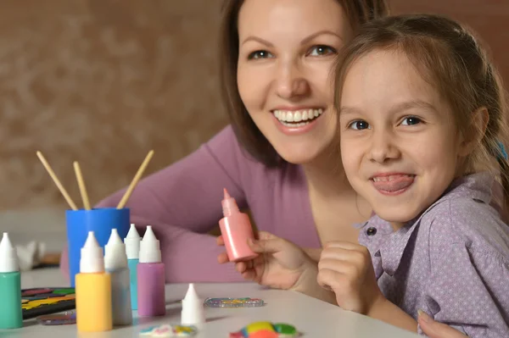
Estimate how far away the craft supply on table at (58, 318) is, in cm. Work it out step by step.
Opposite edges: (38, 322), (76, 316)
Physical span: about 4.3 cm
Apparent span = sqrt((76 - 38)^2 + (322 - 316)^2) = 38 px
Focal length: about 1350 px
Depth = focal length * physical span / apparent span = 1350 * 4.3 / 38 = 152.8 cm
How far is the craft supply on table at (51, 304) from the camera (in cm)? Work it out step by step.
Opposite edges: (21, 304), (74, 298)
Physical span: about 6.6 cm
Apparent span = sqrt((74 - 21)^2 + (304 - 298)^2) = 53 px
Depth = focal length * physical span / apparent span = 1350 * 6.6 / 53 = 168.1 cm
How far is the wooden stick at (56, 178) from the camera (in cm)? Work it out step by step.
Opposite edges: (36, 151), (75, 210)
Physical span: about 10.3 cm
Apparent span = sqrt((75 - 36)^2 + (210 - 151)^2) = 71 px
Depth = focal length * physical span / apparent span = 1350 * 10.3 / 71 = 195.8 cm
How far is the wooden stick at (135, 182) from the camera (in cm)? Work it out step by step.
Opposite edges: (153, 149), (119, 209)
Physical span: about 9.9 cm
Apparent span = sqrt((153 - 119)^2 + (209 - 149)^2) = 69 px
Depth = focal length * physical span / apparent span = 1350 * 9.9 / 69 = 193.7 cm
